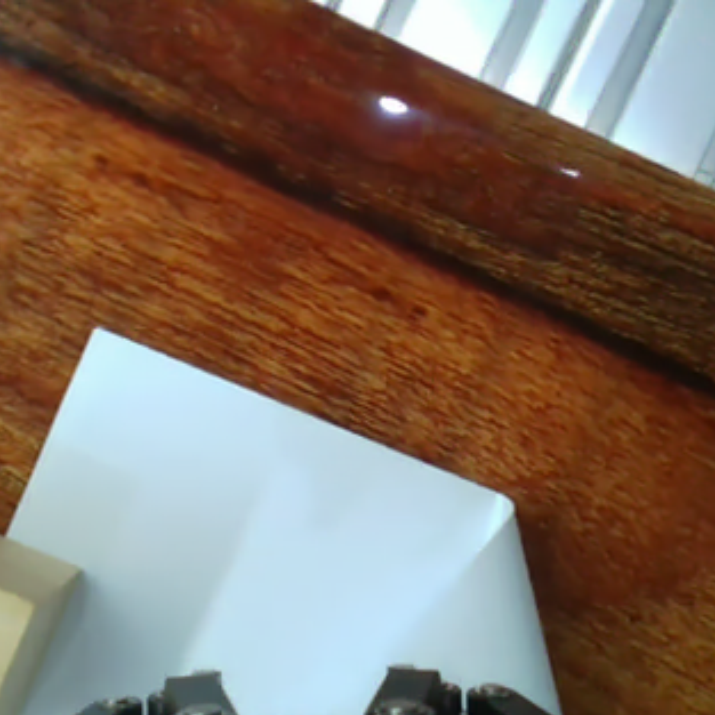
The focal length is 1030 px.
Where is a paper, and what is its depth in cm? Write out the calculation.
Position in the image: (300, 563)
Opposite edges: (37, 550), (510, 504)
Size in the image = sqrt((510 - 37)**2 + (550 - 504)**2) = 475 px
Physical size ~ 15.9 cm
Distance from the camera = focal length * physical size / size in the image = 1030 * 15.9 / 475 = 34.5 cm
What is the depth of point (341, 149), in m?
0.348
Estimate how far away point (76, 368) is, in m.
0.345
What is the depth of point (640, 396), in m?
0.347
